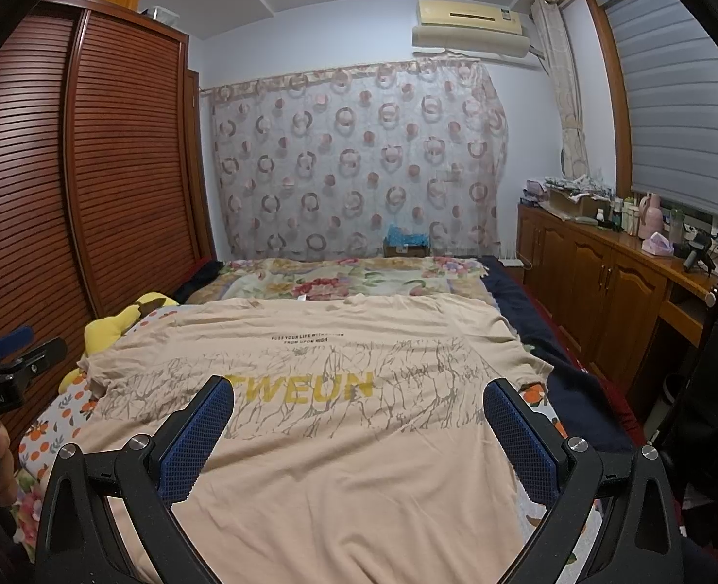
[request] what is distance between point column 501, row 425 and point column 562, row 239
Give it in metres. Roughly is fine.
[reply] roughly 1.82 m
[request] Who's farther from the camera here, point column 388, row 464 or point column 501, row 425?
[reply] point column 388, row 464
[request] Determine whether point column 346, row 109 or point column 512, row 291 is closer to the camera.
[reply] point column 512, row 291
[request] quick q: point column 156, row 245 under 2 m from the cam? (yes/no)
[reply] yes
